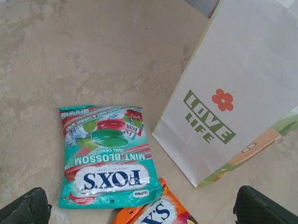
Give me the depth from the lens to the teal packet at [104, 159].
33 centimeters.
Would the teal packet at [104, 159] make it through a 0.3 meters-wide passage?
Yes.
